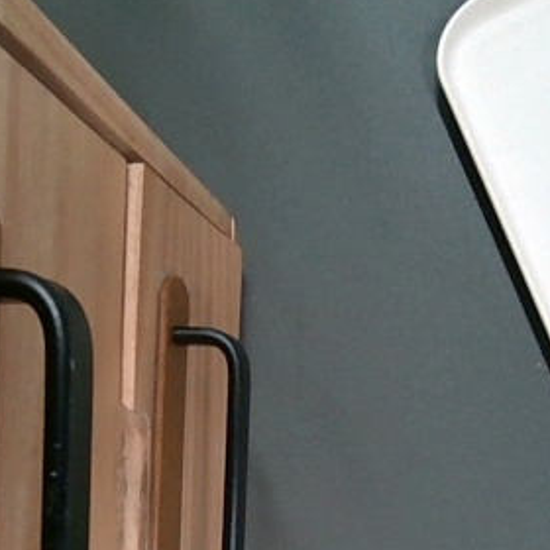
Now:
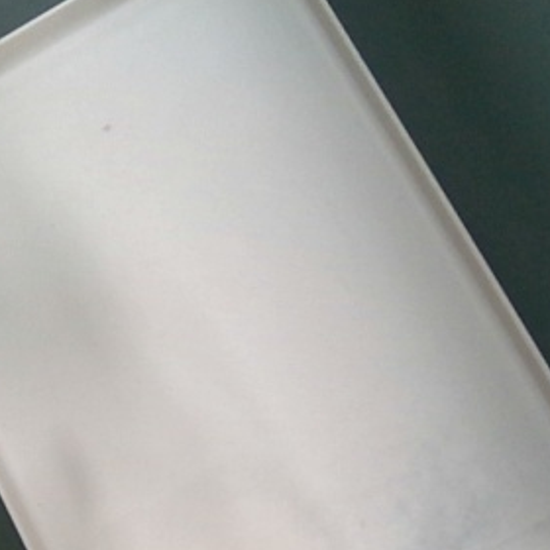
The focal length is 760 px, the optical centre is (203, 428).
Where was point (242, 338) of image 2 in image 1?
out of view
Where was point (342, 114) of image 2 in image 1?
out of view
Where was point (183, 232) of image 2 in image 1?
out of view
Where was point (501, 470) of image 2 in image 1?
out of view
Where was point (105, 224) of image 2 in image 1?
out of view
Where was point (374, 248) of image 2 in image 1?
out of view
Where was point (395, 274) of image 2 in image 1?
out of view
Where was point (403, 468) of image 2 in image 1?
out of view
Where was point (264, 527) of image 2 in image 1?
out of view
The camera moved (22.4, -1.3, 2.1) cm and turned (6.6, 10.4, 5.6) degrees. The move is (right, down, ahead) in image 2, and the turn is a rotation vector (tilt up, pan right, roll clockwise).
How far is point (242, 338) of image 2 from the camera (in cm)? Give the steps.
In image 1: out of view, so can't triangulate
Depth ≈ 39.0 cm
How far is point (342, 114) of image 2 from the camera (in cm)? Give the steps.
In image 1: out of view, so can't triangulate
Depth ≈ 39.2 cm
